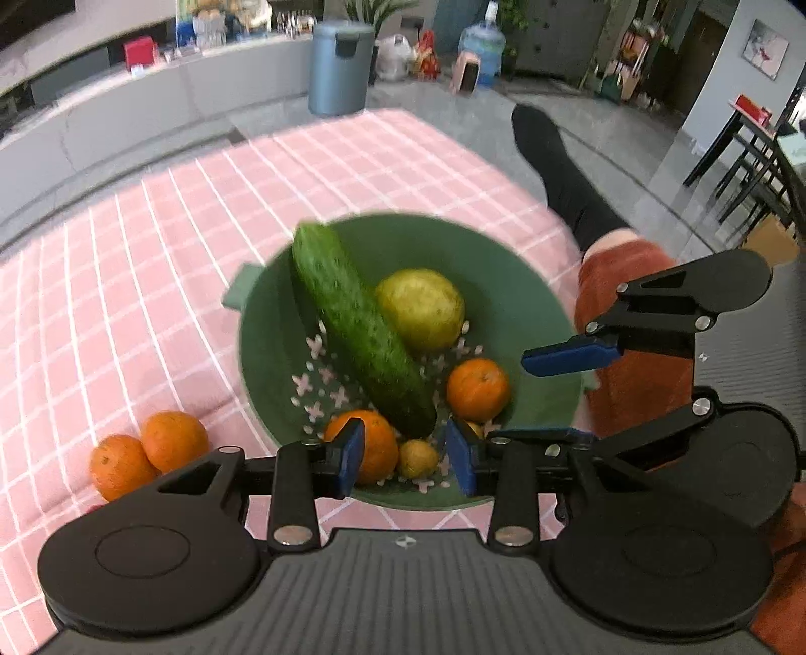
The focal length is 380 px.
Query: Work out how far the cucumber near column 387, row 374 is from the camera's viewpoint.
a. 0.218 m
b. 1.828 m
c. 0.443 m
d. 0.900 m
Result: a
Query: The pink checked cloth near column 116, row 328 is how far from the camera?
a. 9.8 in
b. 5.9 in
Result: a
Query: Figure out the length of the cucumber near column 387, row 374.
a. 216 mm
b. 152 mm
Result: b
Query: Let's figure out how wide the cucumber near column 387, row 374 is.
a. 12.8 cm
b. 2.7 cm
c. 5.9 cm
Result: b
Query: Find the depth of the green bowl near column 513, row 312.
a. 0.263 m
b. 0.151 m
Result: a
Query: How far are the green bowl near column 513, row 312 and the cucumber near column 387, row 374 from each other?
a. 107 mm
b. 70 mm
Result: a
